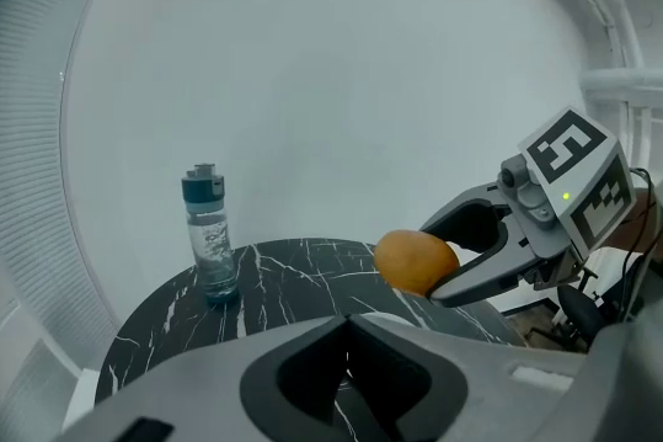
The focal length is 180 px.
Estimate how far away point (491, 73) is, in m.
0.579
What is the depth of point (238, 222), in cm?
61.5
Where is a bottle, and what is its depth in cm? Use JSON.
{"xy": [207, 229], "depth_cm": 26.2}
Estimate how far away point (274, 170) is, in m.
0.588
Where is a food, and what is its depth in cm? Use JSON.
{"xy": [413, 262], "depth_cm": 15.5}
